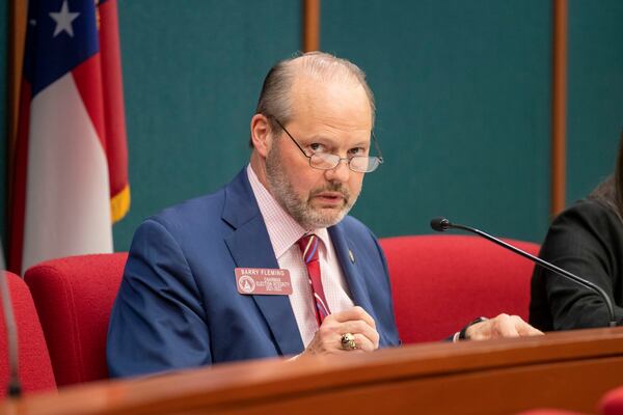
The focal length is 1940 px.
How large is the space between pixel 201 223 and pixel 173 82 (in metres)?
2.92

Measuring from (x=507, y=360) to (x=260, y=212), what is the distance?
6.86 feet

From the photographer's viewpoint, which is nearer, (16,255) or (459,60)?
(16,255)

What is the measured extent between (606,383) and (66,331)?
5.46ft

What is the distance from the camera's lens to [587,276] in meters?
5.52

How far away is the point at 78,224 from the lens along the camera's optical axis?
20.0 feet

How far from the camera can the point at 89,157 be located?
614 cm

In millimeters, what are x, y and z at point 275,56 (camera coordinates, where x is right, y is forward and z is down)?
(-154, 8320, -649)

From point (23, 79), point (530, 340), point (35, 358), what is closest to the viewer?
point (530, 340)

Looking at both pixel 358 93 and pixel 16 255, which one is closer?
pixel 358 93

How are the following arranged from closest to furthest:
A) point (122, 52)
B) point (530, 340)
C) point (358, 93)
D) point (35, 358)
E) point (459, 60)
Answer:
point (530, 340)
point (35, 358)
point (358, 93)
point (122, 52)
point (459, 60)

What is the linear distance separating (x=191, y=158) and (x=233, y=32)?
59 centimetres

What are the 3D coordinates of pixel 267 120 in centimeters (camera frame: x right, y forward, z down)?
(-12, 516, -23)

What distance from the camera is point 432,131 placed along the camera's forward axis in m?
9.46

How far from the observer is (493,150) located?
9.91 m

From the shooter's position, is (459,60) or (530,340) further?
(459,60)

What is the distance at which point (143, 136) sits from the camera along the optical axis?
7.51m

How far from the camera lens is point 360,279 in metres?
5.39

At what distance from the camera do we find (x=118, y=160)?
21.1 feet

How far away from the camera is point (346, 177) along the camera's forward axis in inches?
196

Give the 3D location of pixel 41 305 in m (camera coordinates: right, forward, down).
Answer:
(-0.65, 4.68, 0.24)

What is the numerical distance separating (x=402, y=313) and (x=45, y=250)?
3.96ft

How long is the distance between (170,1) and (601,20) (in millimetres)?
3849
